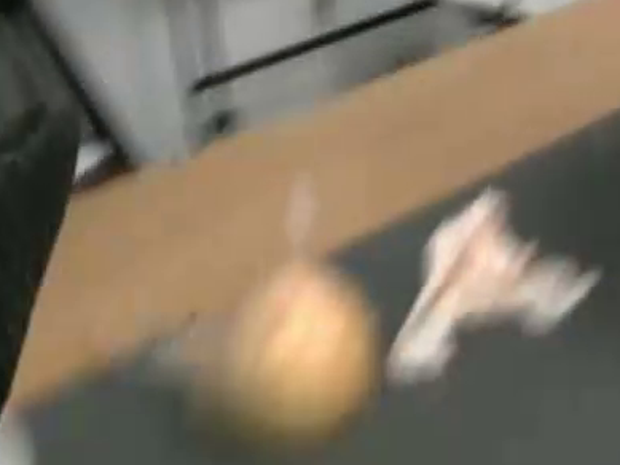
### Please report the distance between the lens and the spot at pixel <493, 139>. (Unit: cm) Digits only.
63.9

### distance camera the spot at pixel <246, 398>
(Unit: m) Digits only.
0.370

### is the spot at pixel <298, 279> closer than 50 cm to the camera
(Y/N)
Y

